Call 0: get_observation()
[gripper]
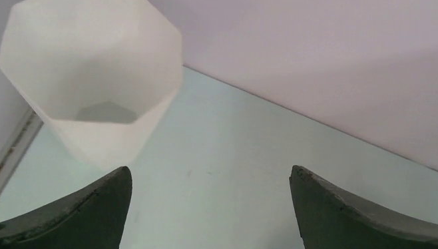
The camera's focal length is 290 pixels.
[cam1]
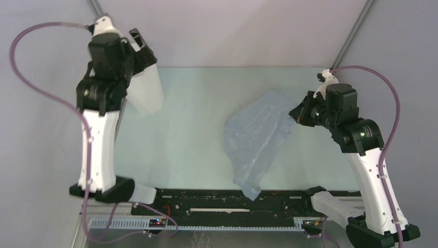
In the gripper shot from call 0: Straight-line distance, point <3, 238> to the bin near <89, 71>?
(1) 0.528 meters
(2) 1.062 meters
1
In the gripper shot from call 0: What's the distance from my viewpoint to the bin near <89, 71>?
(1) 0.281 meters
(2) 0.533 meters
2
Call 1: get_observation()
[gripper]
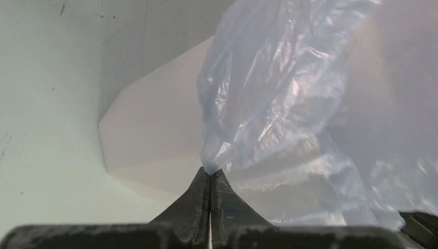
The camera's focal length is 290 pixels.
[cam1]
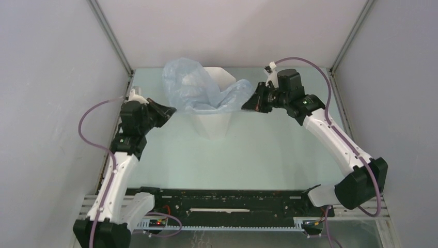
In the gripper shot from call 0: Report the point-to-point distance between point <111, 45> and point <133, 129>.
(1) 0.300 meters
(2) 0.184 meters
2
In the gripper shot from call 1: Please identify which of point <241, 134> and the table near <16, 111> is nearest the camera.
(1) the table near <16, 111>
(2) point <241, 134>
2
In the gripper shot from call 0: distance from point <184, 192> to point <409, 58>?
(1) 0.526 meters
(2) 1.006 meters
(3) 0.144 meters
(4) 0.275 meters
1
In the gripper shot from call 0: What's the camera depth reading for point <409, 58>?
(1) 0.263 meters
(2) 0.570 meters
2
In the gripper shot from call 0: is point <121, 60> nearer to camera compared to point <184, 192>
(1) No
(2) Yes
2
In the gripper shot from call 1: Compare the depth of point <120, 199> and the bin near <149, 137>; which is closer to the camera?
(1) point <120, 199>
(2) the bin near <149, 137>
2
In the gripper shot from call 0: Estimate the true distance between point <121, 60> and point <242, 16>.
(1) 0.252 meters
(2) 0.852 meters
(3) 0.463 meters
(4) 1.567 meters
1
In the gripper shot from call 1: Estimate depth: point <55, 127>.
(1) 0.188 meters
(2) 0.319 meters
2
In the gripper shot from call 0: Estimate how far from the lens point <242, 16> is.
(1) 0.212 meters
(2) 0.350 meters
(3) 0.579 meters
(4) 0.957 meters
3
